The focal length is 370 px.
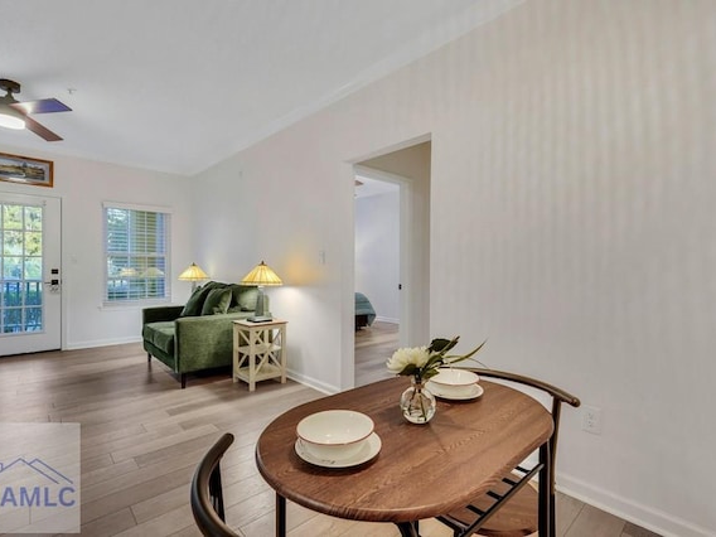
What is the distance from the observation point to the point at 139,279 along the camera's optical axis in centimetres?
568

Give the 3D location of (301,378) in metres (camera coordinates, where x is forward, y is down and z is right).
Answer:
(3.71, 1.09, -0.55)

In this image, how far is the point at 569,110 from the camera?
1.85 metres

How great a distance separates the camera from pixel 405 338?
4.02 meters

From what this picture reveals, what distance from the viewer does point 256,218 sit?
4406 mm

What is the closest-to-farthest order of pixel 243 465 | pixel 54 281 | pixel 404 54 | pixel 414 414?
pixel 414 414
pixel 243 465
pixel 404 54
pixel 54 281

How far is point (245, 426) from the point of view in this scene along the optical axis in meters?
2.71

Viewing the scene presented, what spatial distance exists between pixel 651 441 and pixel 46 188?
21.3 feet

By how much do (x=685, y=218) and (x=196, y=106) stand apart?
12.7 ft

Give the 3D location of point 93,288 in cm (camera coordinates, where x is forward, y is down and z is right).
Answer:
(527, 27, -364)

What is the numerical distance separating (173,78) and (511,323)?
3187mm

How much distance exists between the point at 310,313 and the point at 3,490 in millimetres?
2258

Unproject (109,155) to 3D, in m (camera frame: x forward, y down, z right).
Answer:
(5.25, -1.55, -3.41)

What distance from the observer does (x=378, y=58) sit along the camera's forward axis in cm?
277

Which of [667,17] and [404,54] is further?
[404,54]

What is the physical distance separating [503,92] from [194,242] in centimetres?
517

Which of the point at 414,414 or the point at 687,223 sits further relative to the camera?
the point at 687,223

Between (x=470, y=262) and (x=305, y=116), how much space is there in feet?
7.70

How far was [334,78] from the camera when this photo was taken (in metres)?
3.07

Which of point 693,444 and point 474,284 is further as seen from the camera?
point 474,284

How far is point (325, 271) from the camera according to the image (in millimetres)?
3433

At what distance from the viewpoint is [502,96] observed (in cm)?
212

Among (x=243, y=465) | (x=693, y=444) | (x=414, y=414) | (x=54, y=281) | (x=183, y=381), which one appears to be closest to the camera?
(x=414, y=414)
